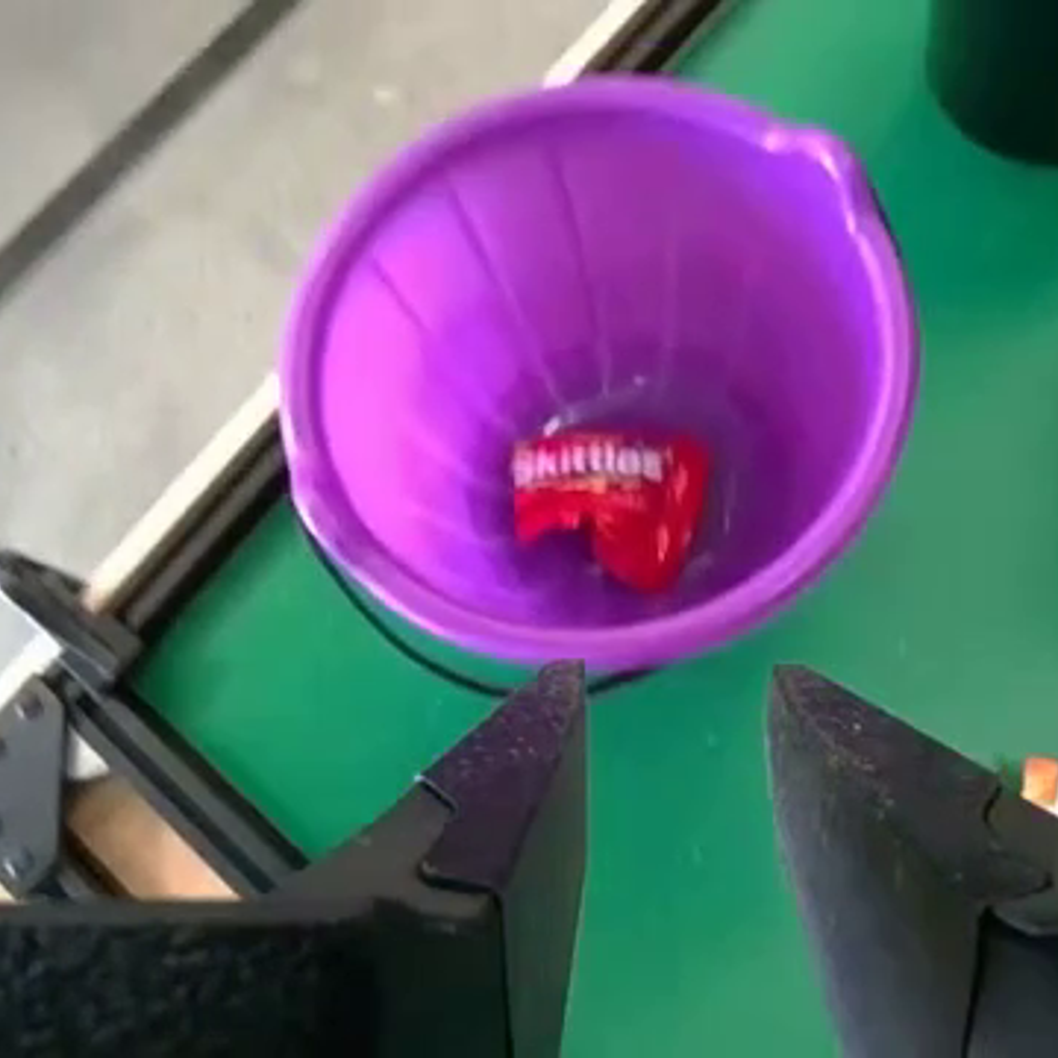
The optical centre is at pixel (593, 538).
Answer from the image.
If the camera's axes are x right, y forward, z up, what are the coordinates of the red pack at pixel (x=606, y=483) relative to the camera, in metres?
(0.005, 0.349, 0.020)
